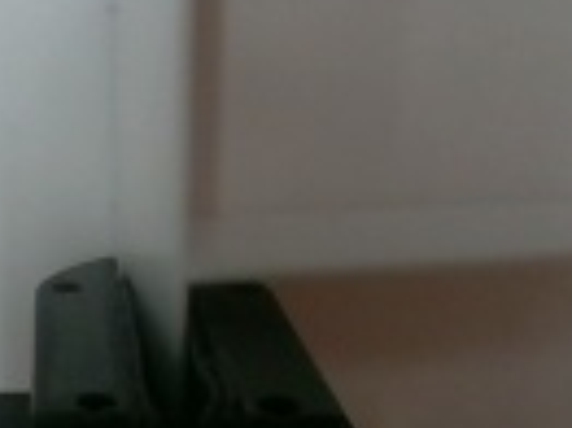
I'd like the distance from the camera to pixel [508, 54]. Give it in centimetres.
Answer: 18.2
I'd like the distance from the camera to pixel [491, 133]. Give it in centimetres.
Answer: 18.3
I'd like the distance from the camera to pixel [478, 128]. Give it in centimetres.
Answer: 18.2
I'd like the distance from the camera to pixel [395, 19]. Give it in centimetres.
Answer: 17.3
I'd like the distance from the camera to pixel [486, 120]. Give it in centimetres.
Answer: 18.2
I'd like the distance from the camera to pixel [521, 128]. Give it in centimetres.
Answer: 18.5
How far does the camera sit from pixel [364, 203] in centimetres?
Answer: 17.9
